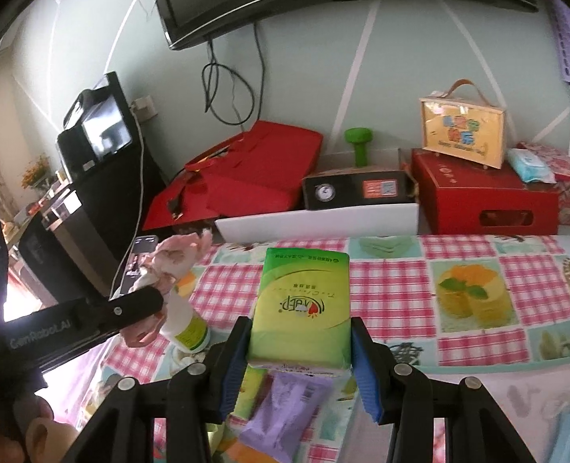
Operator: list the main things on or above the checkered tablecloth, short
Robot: green-topped container, purple packet, white and green bottle, crumpled pinkish cloth or bag, black gripper fingers
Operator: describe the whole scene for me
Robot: Black gripper fingers hold a green-topped container above a table with a pink checkered, fruit-patterned cloth. A purple packet and a white and green bottle are nearby on the table. Behind it are red boxes, a red bag, a small case with a handle and a dark screen on a stand, against a pale wall with hanging cables.
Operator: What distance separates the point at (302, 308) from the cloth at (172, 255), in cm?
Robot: 10.6 cm.
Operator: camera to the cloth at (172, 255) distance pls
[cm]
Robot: 16.3 cm.
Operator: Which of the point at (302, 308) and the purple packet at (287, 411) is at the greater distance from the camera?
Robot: The purple packet.
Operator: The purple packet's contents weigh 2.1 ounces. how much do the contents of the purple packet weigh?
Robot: The purple packet's contents weigh 2.1 ounces.
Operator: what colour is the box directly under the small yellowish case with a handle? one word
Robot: Red
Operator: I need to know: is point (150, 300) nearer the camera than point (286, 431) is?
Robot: Yes.
